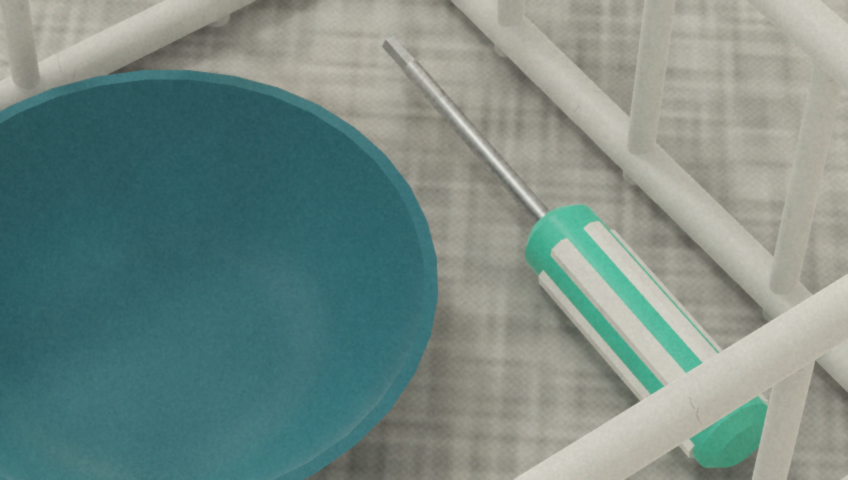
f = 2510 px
Depth to the screwdriver seen at [606, 290], please. Use cm.
55.6 centimetres
Depth to point [313, 315], please. Use cm.
56.8 centimetres
Depth to point [344, 399], please. Use cm.
54.5 centimetres
Depth to point [294, 218], please. Use cm.
57.9 centimetres
Depth to point [69, 105], please. Use cm.
57.7 centimetres
